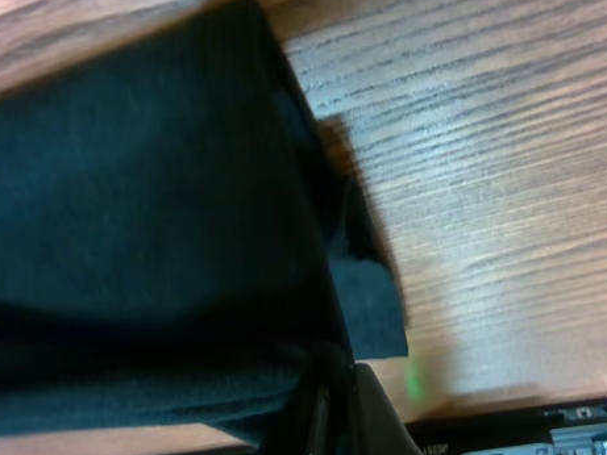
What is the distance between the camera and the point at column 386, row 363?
27.3 cm.

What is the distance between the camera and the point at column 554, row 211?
16.9 cm.

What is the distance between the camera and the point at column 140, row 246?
18.6 cm.

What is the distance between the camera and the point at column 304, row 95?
13.8 cm.

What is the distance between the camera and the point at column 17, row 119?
15.0 cm.

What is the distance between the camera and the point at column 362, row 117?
14.3 cm.

